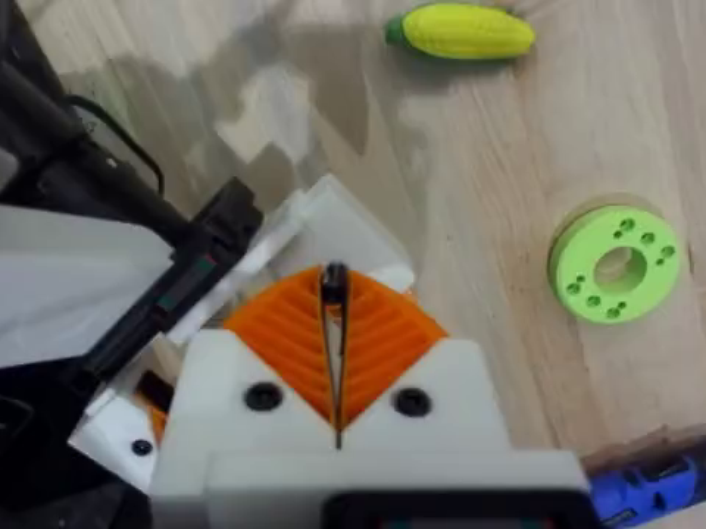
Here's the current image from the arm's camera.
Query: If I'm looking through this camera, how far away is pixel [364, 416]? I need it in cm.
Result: The depth is 11.6 centimetres.
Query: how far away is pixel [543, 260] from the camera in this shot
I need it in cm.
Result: Maybe 41.5 centimetres.
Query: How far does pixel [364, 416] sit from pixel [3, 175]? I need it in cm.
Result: About 9.1 centimetres, straight-line.
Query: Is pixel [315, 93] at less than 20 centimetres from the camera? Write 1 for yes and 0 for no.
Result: 0
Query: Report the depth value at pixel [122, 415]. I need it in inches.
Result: Its depth is about 9.5 inches.
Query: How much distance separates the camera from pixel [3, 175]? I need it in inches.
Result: Approximately 4.2 inches.
